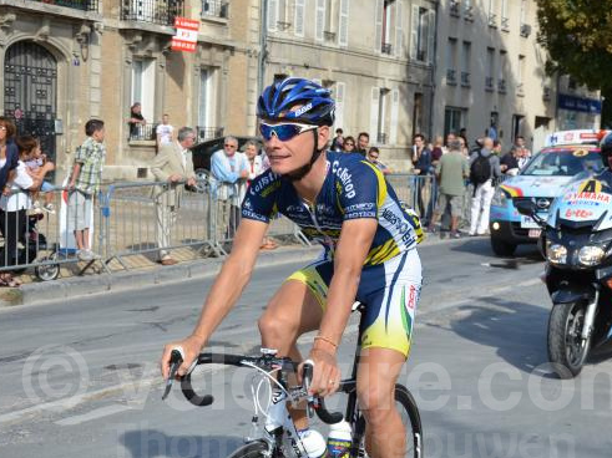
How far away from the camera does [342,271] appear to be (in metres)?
3.80

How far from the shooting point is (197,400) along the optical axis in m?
3.54

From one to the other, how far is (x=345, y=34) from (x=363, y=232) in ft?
128

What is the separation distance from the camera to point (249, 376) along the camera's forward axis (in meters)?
7.93

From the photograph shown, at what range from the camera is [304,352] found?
28.6ft

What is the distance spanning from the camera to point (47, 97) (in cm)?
2950

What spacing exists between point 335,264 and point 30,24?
85.8ft

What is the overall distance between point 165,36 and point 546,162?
56.9ft

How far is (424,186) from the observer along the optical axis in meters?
21.4

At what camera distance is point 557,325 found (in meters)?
7.99

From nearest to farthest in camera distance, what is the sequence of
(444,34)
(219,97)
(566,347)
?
(566,347) < (219,97) < (444,34)

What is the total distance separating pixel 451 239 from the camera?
20.3 meters

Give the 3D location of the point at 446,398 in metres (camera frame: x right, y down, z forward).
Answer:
(0.98, 1.18, 7.39)

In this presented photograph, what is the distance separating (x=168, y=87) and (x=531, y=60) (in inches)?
1247

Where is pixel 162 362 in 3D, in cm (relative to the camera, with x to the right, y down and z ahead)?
(-47, 44, 352)

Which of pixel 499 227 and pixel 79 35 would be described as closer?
pixel 499 227

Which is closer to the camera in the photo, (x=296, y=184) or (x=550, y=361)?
(x=296, y=184)

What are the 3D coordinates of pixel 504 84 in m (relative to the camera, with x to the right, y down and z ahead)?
(10.55, -7.73, 57.02)

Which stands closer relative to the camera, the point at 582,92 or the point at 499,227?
the point at 499,227

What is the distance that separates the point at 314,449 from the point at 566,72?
37.2 metres

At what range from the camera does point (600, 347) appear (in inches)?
333

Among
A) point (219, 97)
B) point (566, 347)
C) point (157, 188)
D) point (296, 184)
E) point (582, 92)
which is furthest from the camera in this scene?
point (582, 92)

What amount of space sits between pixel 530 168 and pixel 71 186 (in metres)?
8.37
